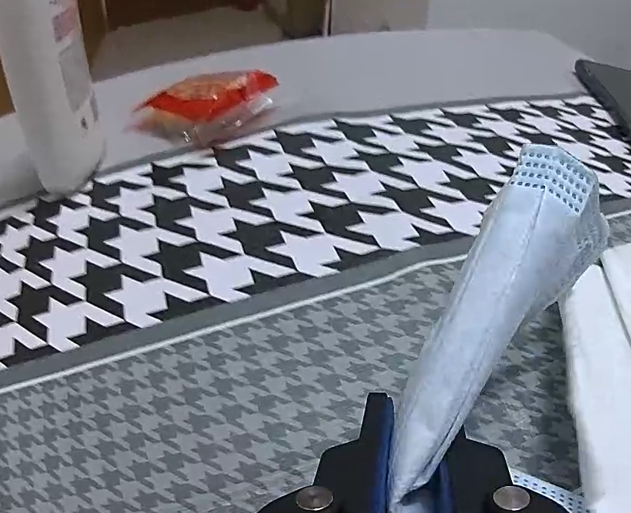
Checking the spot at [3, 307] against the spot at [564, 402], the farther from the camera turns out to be the spot at [3, 307].
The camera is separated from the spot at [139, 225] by 21.5 cm.
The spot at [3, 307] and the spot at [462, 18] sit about 132.6 cm from each other.
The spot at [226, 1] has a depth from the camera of 328.5 cm.
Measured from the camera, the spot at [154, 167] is 25.1 cm away.
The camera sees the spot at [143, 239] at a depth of 20.7 cm.
